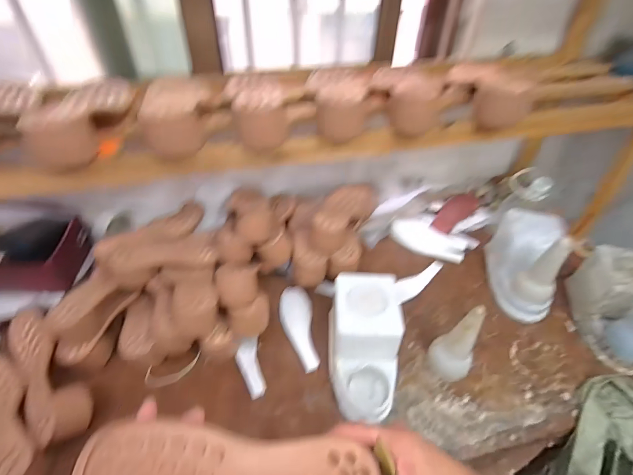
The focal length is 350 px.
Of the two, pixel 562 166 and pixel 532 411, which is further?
pixel 562 166

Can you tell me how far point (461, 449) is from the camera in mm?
506

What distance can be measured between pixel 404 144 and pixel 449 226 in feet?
1.279

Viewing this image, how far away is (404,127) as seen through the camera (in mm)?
499

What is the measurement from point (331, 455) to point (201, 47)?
0.713 m

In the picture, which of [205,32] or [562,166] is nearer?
[205,32]

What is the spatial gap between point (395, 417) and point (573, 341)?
0.369m

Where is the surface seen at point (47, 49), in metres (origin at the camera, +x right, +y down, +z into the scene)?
(-0.551, -0.386, 0.712)

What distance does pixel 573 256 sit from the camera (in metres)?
0.778

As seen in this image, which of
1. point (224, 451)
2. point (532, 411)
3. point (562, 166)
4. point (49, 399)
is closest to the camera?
point (224, 451)

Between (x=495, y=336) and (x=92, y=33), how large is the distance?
3.102 feet

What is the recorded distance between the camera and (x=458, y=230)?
832mm

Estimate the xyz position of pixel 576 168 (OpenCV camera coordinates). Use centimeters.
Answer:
(78.9, -20.9, 105.4)

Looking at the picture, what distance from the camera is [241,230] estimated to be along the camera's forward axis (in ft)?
2.094

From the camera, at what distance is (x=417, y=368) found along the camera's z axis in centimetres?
59.0

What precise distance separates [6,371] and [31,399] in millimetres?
105

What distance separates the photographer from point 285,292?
683mm

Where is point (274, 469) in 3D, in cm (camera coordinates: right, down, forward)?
(-3.8, 20.5, 30.7)

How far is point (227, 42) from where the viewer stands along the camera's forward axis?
0.704m

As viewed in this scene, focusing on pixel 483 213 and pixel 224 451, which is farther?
pixel 483 213

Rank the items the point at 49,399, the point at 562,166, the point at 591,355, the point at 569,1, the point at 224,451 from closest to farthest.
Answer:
the point at 224,451 < the point at 49,399 < the point at 591,355 < the point at 569,1 < the point at 562,166

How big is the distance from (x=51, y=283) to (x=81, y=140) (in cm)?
38.5

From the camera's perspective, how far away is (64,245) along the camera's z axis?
0.660 meters
